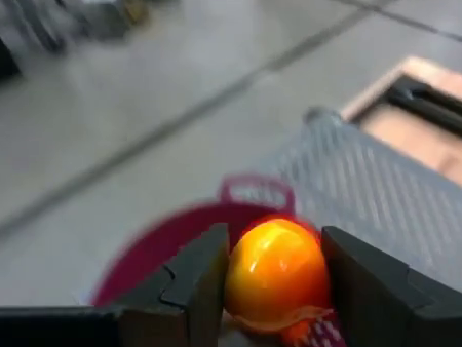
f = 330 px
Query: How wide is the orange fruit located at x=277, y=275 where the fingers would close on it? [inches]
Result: ~1.1 inches
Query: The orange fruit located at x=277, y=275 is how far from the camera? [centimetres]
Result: ~8.1 centimetres
